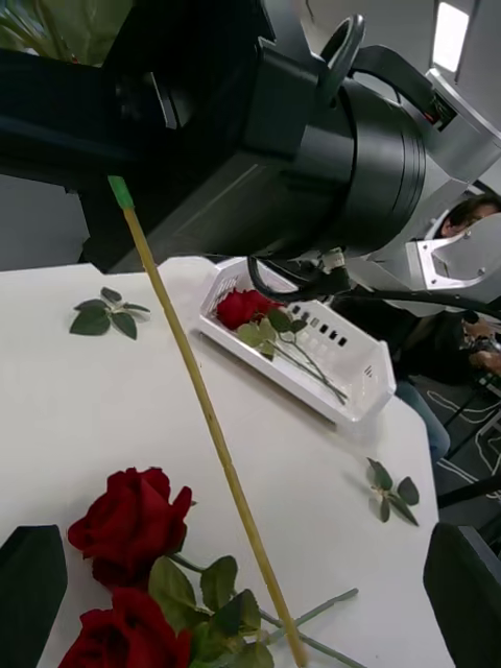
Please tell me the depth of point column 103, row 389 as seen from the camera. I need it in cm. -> ~48.2 cm
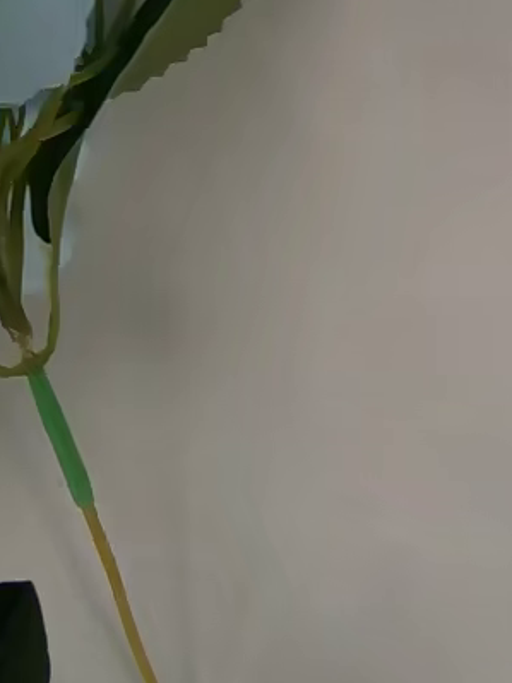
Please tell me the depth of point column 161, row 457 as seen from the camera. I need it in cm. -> ~20.0 cm
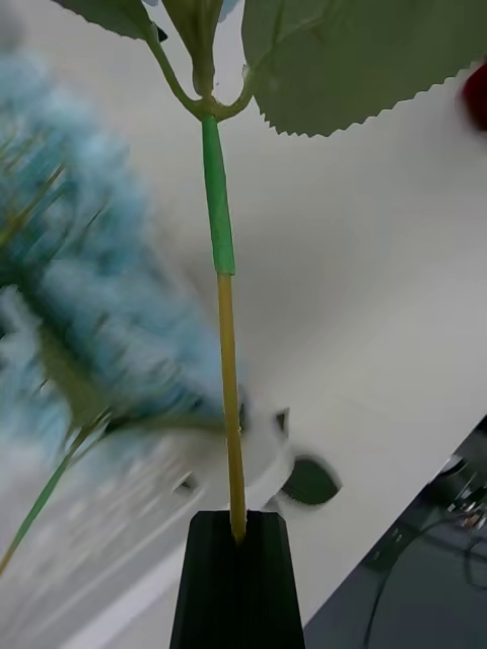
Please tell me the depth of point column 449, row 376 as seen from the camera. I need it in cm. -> ~45.9 cm
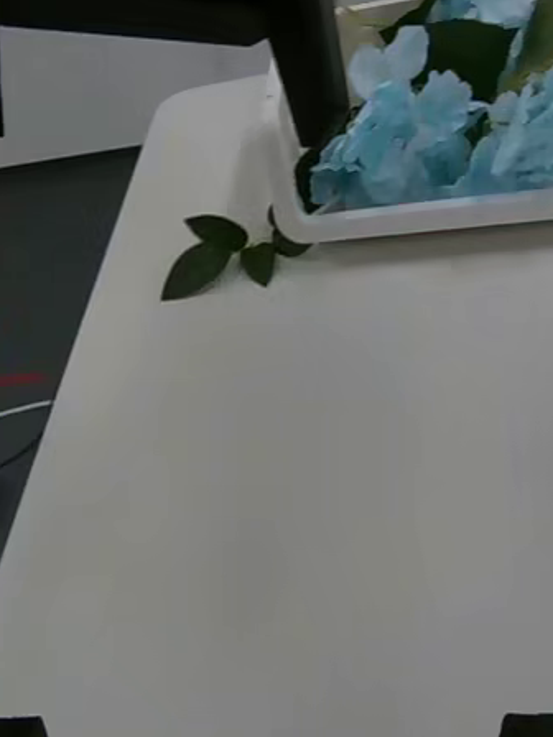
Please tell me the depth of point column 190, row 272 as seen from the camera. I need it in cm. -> ~57.7 cm
